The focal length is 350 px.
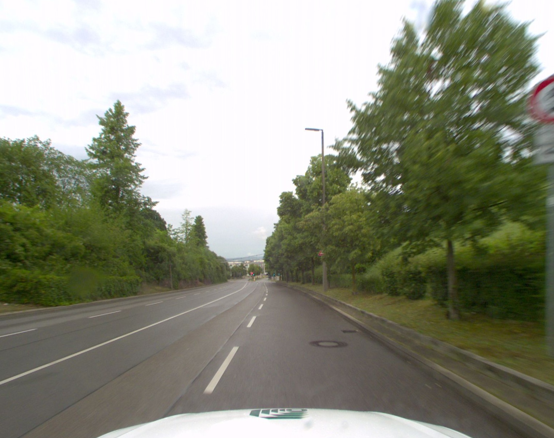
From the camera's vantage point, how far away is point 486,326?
6.65 meters

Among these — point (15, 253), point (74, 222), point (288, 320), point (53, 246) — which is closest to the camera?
point (288, 320)

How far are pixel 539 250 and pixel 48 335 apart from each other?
1147 cm

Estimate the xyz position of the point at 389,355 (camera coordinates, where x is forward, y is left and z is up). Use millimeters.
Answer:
(6417, -2144, -2585)

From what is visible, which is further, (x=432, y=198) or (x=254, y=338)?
(x=254, y=338)

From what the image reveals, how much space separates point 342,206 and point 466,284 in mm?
9609

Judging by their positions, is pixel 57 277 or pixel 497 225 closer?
pixel 497 225

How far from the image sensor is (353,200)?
56.6 ft

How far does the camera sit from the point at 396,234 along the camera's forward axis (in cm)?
797

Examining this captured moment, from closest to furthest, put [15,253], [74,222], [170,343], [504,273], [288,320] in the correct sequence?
1. [504,273]
2. [170,343]
3. [288,320]
4. [15,253]
5. [74,222]

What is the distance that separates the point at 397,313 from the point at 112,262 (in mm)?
21994

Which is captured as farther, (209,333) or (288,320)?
(288,320)

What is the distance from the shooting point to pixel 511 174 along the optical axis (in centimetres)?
574

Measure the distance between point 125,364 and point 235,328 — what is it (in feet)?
14.5

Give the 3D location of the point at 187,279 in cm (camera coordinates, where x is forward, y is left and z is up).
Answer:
(4553, 1179, -803)

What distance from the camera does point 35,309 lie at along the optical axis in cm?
1498

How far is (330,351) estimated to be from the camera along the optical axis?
6.83m

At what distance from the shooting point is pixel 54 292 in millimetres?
16989

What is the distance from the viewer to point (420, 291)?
11.8 meters

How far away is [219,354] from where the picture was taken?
6622mm

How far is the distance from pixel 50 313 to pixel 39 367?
1088 centimetres

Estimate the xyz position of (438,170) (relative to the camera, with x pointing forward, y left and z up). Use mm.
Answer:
(5603, -2468, 696)

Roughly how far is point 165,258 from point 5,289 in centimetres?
2312
